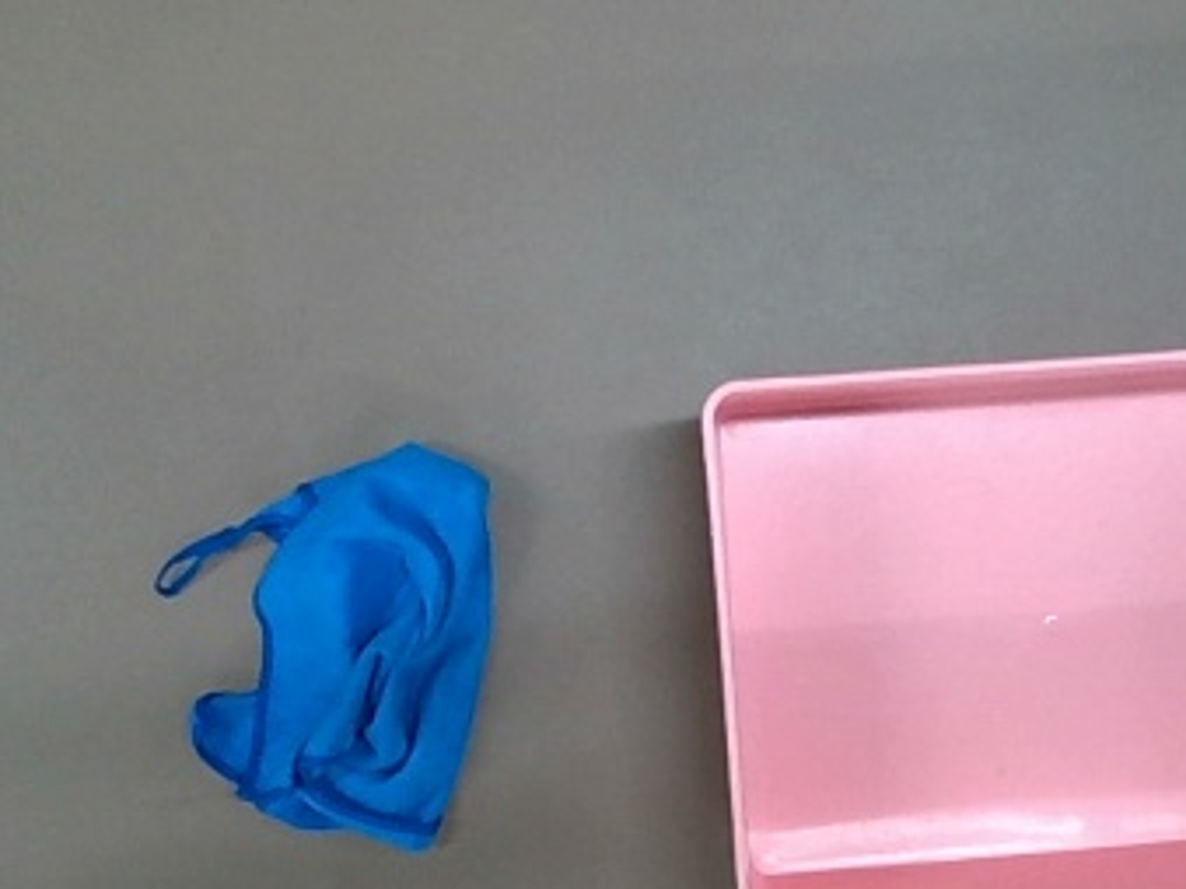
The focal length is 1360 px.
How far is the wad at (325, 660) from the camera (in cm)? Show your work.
Actual size ≈ 16.3 cm
Endpoints: (325, 477), (325, 831)
Apparent size = 831 - 477 = 354 px
Depth = focal length × actual size / apparent size = 1360 × 16.3 / 354 = 62.6 cm
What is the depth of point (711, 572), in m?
0.631
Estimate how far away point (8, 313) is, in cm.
61.1
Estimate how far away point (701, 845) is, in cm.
64.9
